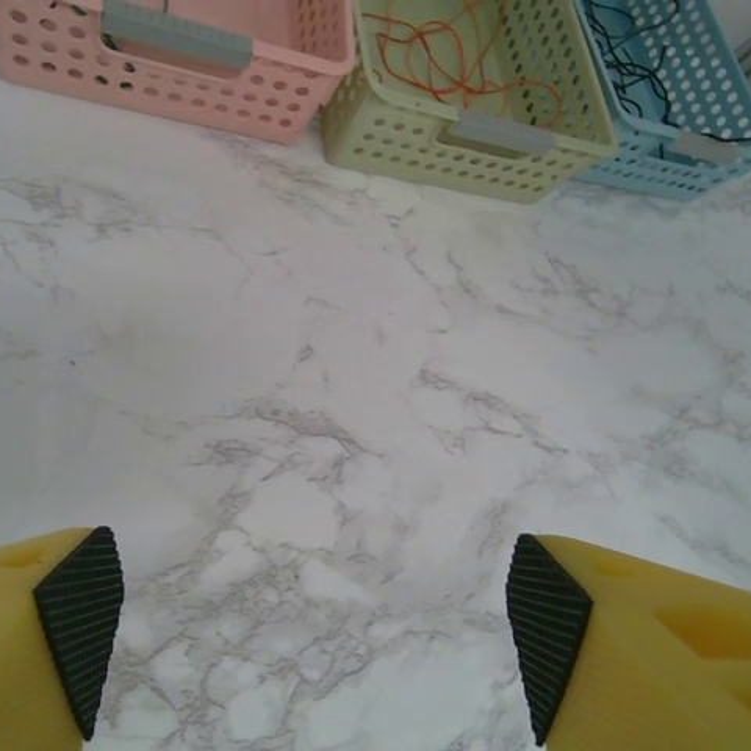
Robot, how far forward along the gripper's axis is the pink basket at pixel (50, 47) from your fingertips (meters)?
0.316 meters.

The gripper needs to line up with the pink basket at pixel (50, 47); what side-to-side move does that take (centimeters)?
Left: 15.4 centimeters.

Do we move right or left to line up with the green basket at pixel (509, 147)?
Right.

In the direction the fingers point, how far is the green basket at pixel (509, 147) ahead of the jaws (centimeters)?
38.7 centimeters.

